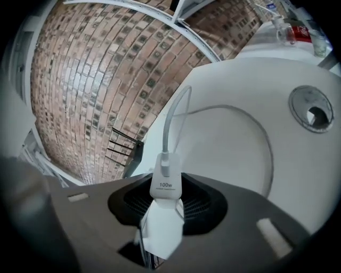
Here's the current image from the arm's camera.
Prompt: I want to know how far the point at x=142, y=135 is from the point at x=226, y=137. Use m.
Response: Approximately 0.577 m

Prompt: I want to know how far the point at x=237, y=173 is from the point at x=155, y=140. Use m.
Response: Approximately 0.311 m

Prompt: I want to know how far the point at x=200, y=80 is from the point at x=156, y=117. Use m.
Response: Approximately 0.365 m

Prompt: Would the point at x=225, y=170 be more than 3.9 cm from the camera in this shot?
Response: Yes

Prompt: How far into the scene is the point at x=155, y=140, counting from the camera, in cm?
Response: Approximately 34.9 cm

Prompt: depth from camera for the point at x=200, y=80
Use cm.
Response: Approximately 24.4 cm

